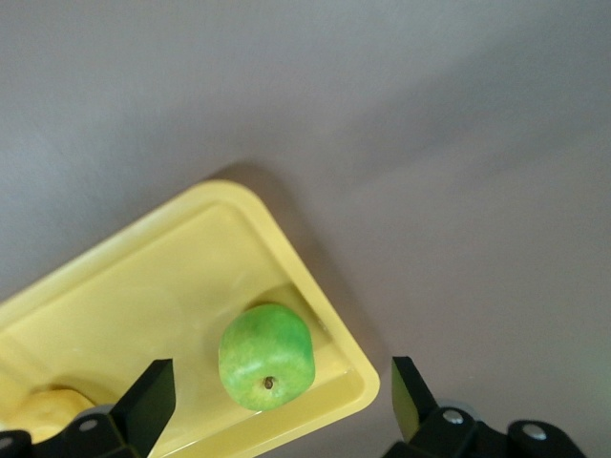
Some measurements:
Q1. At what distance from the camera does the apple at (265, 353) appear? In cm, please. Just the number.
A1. 28.0

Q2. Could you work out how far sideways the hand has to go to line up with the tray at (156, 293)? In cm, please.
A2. 12.0 left

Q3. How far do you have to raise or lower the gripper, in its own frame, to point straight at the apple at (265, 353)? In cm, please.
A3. 4.7 down

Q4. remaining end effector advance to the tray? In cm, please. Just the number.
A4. 15.9

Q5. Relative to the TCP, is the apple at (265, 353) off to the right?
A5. no

